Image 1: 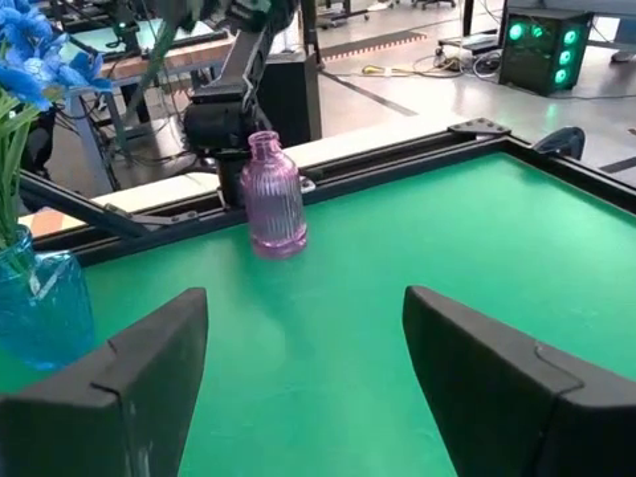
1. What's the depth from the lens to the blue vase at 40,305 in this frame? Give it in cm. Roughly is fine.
I'd say 33 centimeters.
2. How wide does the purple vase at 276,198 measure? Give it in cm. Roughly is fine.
Roughly 6 centimeters.
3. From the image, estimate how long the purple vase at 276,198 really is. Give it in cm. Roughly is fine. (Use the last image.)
Probably 13 centimeters.
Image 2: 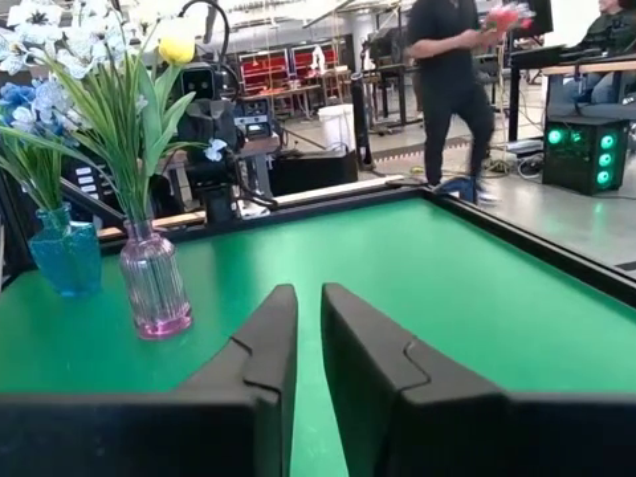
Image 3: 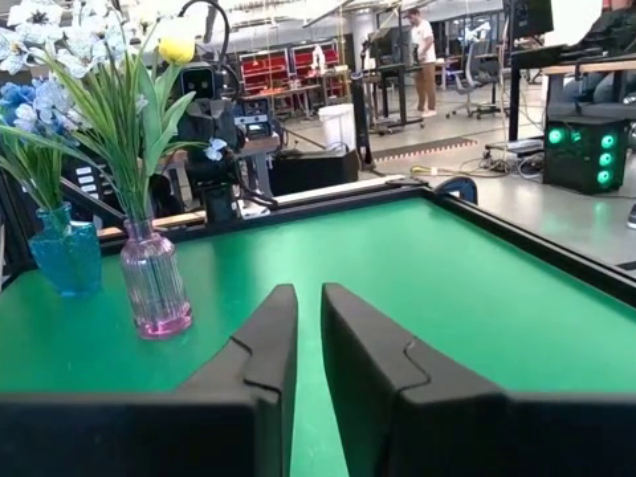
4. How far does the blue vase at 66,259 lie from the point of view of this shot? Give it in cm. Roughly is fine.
Looks like 57 centimeters.
